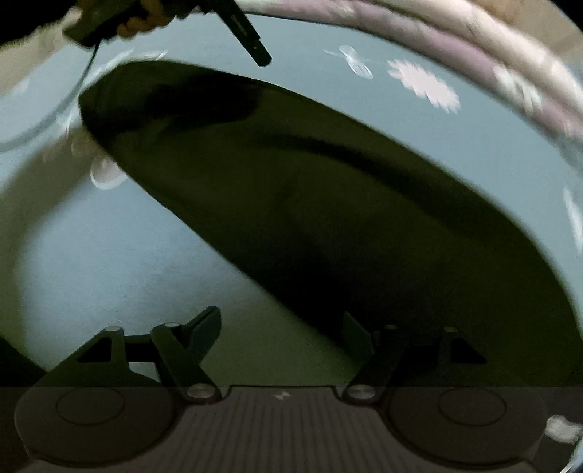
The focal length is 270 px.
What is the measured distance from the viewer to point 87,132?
256mm

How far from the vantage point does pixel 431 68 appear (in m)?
0.40

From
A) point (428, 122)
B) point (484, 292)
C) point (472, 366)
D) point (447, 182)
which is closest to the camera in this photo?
point (472, 366)

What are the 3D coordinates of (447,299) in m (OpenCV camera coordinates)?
(0.133, 0.040, 0.192)

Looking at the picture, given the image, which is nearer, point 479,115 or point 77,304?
point 77,304

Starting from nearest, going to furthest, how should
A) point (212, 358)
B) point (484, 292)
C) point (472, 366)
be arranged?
1. point (472, 366)
2. point (212, 358)
3. point (484, 292)

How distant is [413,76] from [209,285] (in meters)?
0.47

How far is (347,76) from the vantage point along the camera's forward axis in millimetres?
330

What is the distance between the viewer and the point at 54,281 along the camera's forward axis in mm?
175

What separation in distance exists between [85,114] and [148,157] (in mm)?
175

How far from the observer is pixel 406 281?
197 mm

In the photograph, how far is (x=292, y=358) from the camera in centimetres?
17.2

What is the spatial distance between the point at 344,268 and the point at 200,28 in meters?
0.58

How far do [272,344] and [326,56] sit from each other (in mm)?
433

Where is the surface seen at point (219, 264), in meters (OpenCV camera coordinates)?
(-0.049, 0.010, 0.197)

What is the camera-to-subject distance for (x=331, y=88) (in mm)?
309

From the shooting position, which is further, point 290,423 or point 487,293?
point 487,293

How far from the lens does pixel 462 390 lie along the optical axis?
49 mm

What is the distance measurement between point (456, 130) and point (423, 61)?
262mm

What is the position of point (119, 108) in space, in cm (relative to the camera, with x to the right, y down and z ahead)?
(-21.3, -18.2, 26.6)

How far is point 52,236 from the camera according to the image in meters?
0.19

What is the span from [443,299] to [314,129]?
203 mm

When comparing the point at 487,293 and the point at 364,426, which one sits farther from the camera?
the point at 487,293
